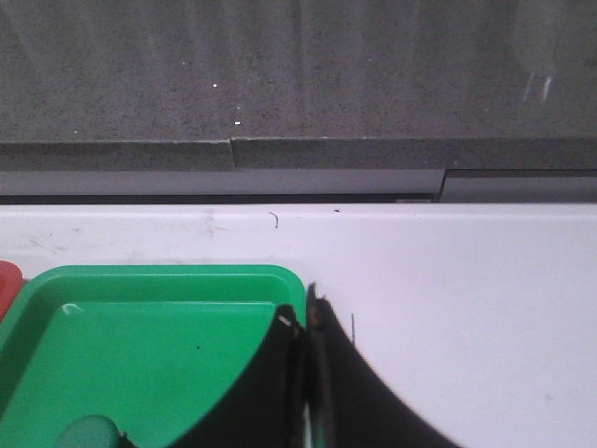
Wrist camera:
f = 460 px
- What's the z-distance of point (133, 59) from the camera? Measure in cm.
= 61.0
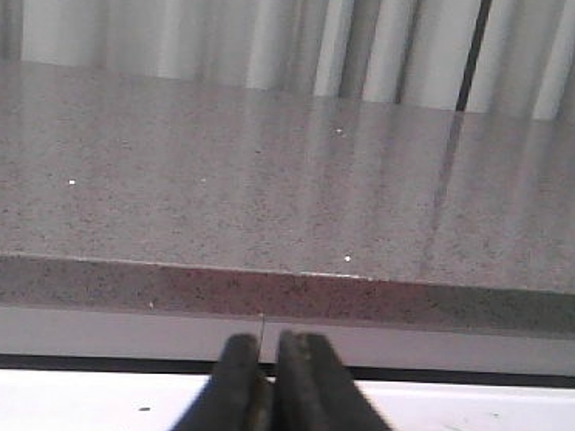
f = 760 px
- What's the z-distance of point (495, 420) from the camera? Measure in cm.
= 59.9
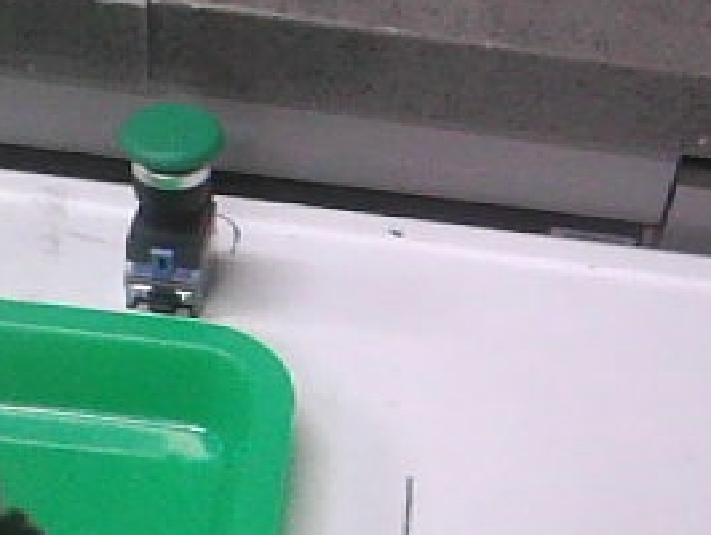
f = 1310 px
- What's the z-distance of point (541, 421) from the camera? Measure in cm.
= 49.1
